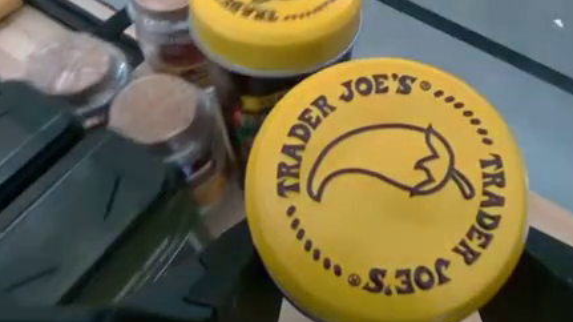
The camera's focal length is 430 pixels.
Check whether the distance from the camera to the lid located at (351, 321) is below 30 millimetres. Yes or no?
No
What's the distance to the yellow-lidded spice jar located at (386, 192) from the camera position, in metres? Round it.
Somewhere near 0.07 metres.
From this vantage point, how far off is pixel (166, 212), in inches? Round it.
Looks like 5 inches.
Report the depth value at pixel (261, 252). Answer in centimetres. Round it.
Depth: 7 centimetres.
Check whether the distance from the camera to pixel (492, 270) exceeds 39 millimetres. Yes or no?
Yes
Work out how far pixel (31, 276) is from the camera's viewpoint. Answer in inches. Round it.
4 inches, roughly.
